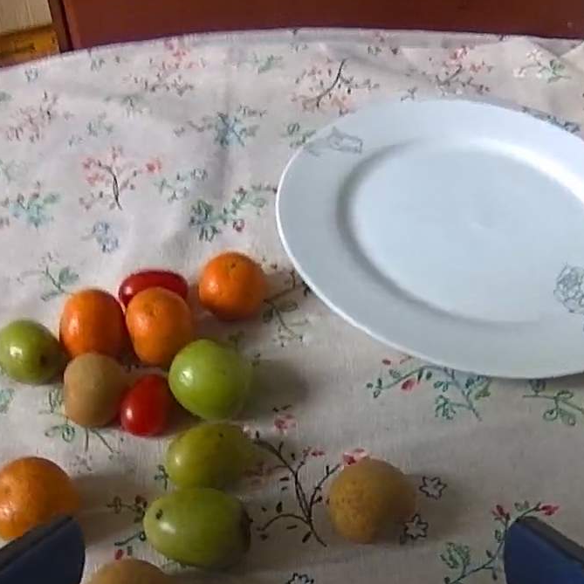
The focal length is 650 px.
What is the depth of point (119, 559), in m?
0.221
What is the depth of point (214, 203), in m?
0.336
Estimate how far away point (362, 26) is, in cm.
42.9
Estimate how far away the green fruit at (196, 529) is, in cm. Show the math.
Physical size: about 2.7 cm
Endpoints: (196, 487), (196, 566)
Size in pixels = 566 - 487 = 79 px
Depth = focal length * physical size / size in pixels = 650 * 2.7 / 79 = 22.2 cm
